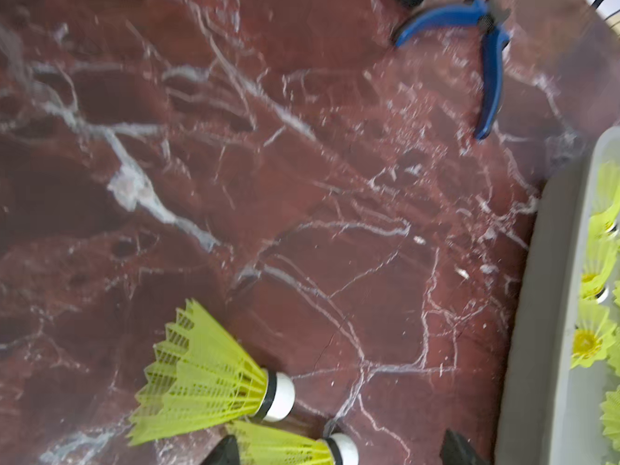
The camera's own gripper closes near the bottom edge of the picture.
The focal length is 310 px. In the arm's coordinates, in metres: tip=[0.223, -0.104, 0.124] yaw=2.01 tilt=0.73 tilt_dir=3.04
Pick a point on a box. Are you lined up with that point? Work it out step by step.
Box: pixel (524, 379)
Where the gripper would land if lowered vertically: (274, 388)
Offset right in the image ≈ 0.192 m
Offset up in the image ≈ -0.008 m (measured in the arm's xy plane; from this camera angle, the point appears above the landing spot)
Image right, in the arm's axes = (cos(yaw), sin(yaw)) = (cos(2.01), sin(2.01)) = (-0.425, 0.905)
Image up, in the arm's axes = (-sin(yaw), cos(yaw)) = (-0.905, -0.425)
Move = offset right · image right + offset up · image up = 0.192 · (-0.425, 0.905) + (-0.008) · (-0.905, -0.425) = (-0.074, 0.177) m
Target = tip + move = (0.223, -0.104) + (-0.074, 0.177) = (0.149, 0.073) m
Length of the move = √((-0.074)² + 0.177²) = 0.192 m
Lined up (within 0.02 m)? 0.192 ≥ 0.02, so no
